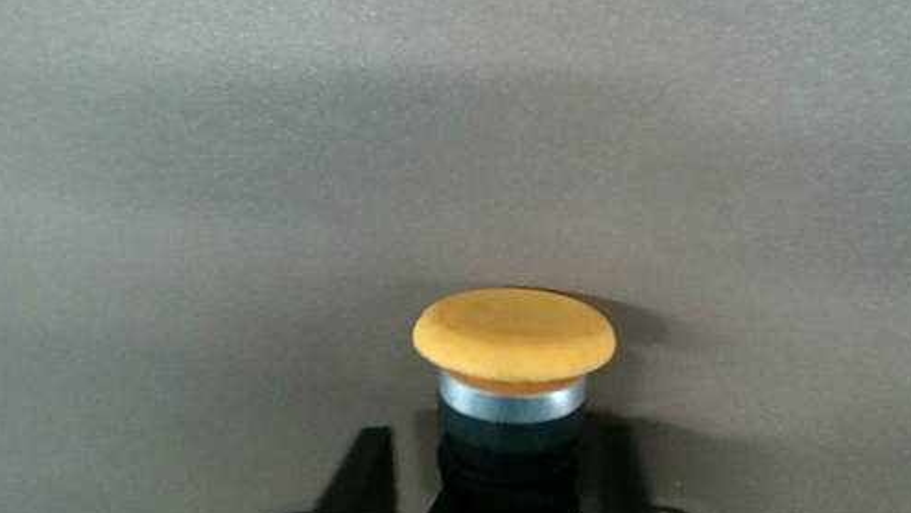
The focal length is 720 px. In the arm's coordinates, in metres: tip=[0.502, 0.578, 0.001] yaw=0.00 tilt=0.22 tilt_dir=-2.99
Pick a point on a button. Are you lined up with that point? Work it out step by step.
Button: pixel (500, 333)
Going straight down, the gripper lands at: (495, 462)
Error right in the image ≈ 0.008 m
Error up in the image ≈ 0.040 m
Image right, in the arm's axes = (cos(yaw), sin(yaw)) = (cos(0.00), sin(0.00)) = (1.000, 0.000)
Image up, in the arm's axes = (-sin(yaw), cos(yaw)) = (0.000, 1.000)
Move = error right × image right + error up × image up = 0.008 × (1.000, 0.000) + 0.040 × (0.000, 1.000) = (0.008, 0.040) m
Goal = tip + move = (0.502, 0.578) + (0.008, 0.040) = (0.510, 0.618) m
Length of the move = √(0.008² + 0.040²) = 0.041 m
Lined up (within 0.02 m)? 0.041 ≥ 0.02, so no
